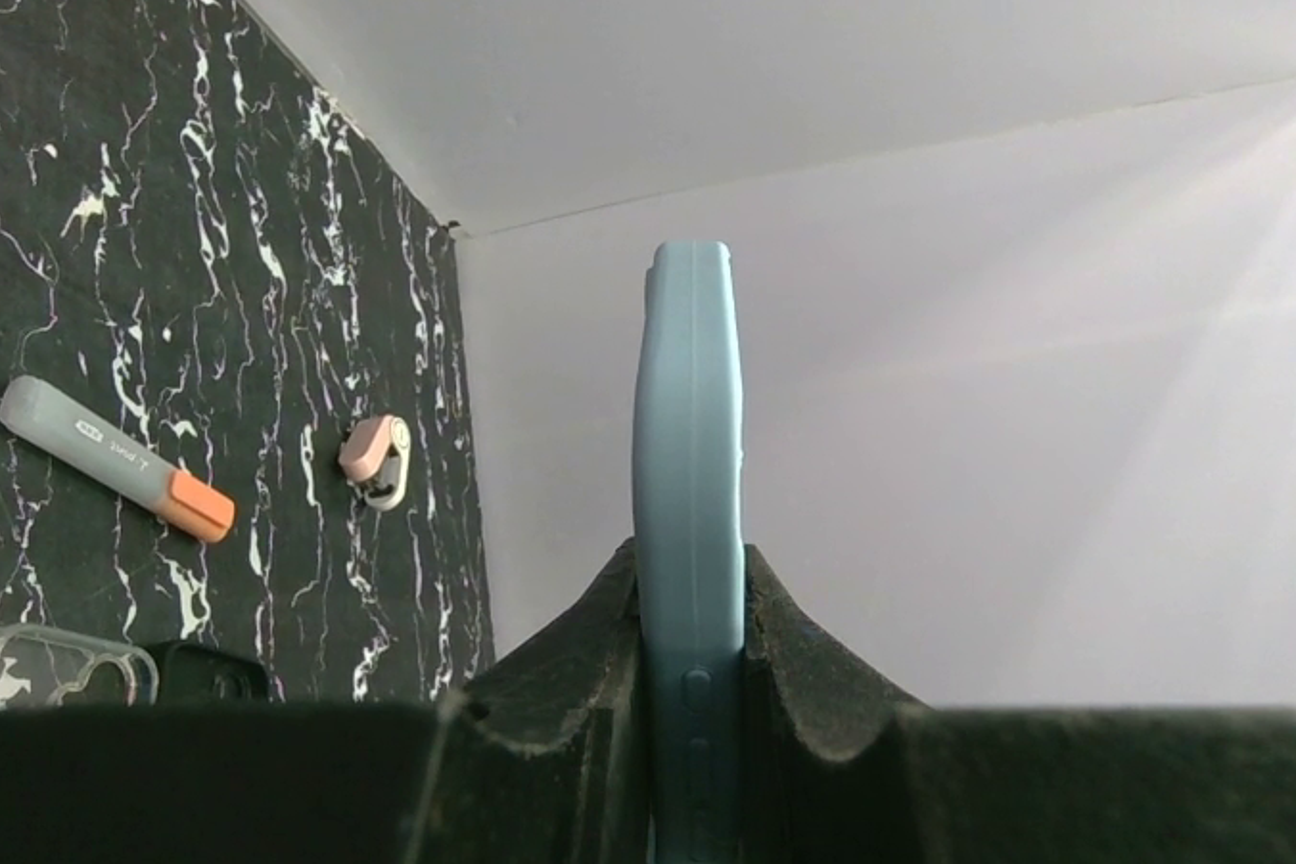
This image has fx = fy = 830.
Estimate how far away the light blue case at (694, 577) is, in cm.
9.7
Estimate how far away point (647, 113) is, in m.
0.748
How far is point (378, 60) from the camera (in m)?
0.631
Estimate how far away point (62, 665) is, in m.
0.316
